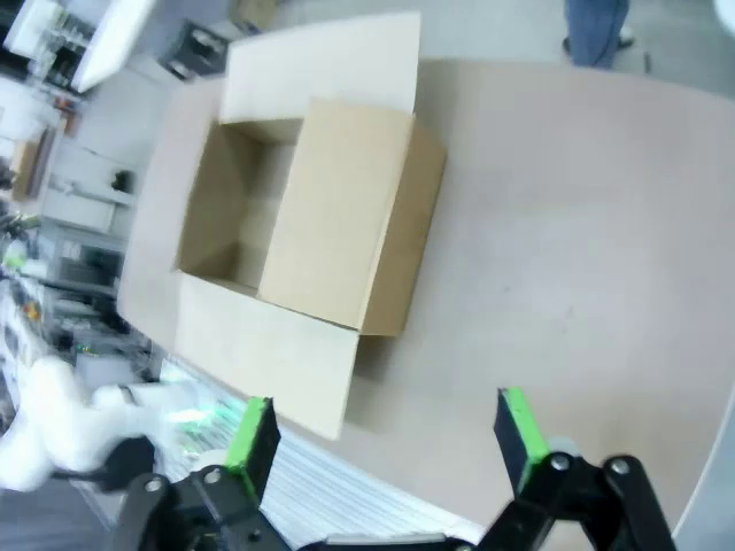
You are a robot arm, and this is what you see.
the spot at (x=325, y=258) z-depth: 44 centimeters.
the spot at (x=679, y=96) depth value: 36 centimeters.
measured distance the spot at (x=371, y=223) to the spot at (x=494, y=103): 24 centimeters.
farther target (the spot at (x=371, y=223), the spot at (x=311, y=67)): The spot at (x=311, y=67).
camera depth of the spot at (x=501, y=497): 43 centimeters.
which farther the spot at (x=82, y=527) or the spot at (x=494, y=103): The spot at (x=82, y=527).
